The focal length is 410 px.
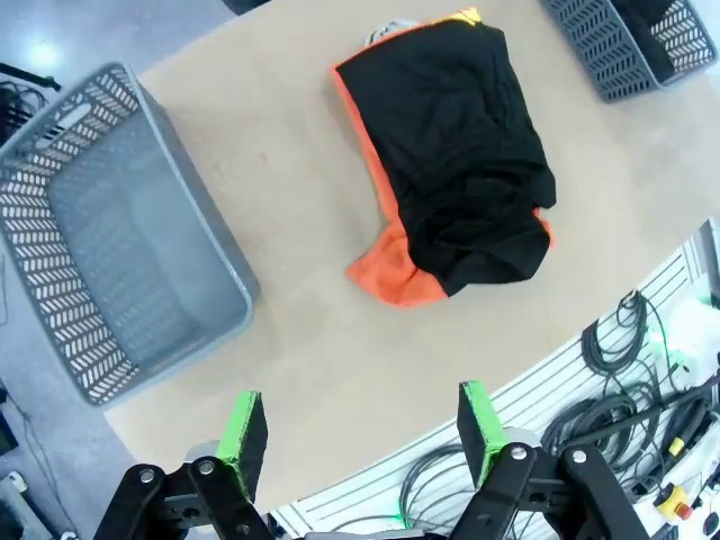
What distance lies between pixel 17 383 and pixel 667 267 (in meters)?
2.249

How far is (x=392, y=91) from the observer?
36.9 cm

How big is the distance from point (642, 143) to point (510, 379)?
42.2cm

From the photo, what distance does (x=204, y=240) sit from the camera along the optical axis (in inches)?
17.82

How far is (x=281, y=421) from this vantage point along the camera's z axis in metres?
0.486

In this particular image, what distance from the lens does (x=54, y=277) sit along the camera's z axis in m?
0.379

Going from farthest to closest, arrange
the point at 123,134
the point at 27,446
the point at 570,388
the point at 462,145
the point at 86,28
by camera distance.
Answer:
the point at 27,446
the point at 86,28
the point at 570,388
the point at 123,134
the point at 462,145

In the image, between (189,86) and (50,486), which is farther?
(50,486)

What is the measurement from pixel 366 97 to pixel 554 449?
0.695m

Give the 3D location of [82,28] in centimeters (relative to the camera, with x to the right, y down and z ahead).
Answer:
(-112.7, -99.1, 116.2)

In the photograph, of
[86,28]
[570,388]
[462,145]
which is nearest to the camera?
[462,145]

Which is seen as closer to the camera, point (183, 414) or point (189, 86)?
point (189, 86)

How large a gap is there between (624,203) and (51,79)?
175.7 cm

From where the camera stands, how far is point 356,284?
1.573 feet

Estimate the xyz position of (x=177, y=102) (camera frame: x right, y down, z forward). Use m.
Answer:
(-0.224, -0.208, 0.438)

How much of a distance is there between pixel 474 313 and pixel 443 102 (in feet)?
0.855

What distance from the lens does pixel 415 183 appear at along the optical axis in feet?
1.307

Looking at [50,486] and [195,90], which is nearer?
[195,90]

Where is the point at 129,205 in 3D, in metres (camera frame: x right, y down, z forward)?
(-0.280, -0.081, 0.439)

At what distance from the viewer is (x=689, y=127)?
514 mm

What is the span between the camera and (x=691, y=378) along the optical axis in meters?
0.659

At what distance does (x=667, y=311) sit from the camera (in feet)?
2.280

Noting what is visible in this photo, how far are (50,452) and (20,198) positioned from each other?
159.9 cm
